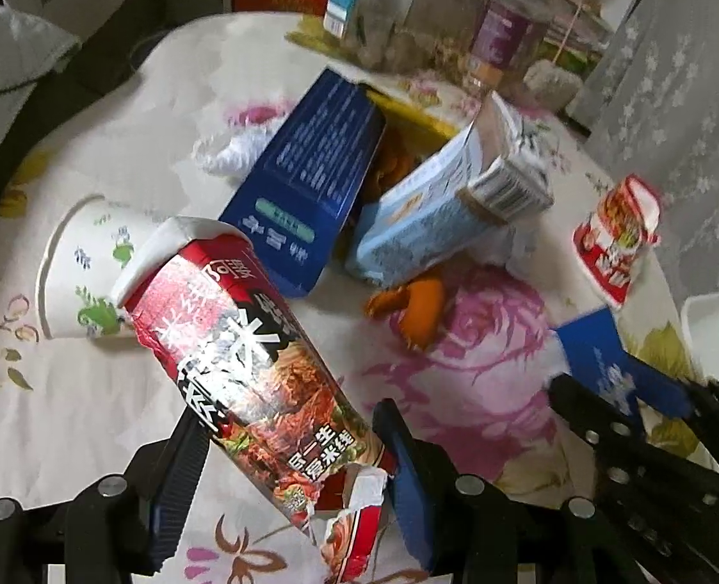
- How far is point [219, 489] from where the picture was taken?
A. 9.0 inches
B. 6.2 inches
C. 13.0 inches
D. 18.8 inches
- B
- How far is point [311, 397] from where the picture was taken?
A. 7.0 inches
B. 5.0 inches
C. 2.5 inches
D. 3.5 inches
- D
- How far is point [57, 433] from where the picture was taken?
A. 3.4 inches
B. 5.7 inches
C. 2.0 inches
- B
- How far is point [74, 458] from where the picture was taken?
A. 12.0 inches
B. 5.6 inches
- B
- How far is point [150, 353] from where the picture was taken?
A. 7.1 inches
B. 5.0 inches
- A
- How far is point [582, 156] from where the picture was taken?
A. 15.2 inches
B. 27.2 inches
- A
